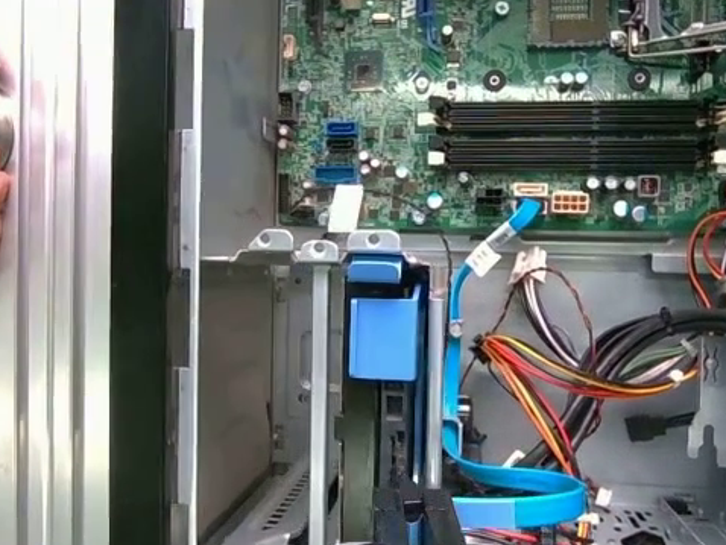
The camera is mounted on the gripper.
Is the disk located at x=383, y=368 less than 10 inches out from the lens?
Yes
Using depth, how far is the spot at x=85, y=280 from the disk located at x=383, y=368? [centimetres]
26.5 centimetres
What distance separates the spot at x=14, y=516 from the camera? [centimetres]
39.3 centimetres
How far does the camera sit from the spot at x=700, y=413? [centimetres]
27.0 centimetres
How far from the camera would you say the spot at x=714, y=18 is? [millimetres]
307 millimetres
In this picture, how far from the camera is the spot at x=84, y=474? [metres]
0.386 metres
